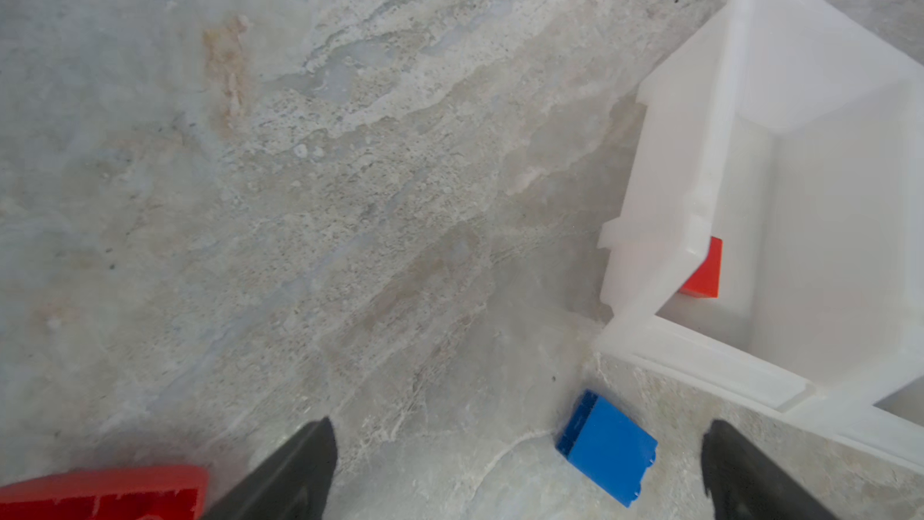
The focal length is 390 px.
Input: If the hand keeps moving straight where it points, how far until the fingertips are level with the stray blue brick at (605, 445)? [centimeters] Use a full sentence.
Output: The forward offset of the stray blue brick at (605, 445) from the gripper's fingertips along the gripper's pointing direction is 5.5 centimeters.
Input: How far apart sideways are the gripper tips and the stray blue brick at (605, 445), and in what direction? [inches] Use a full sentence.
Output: Compared with the fingertips, the stray blue brick at (605, 445) sits off to the side by 1.6 inches to the right.
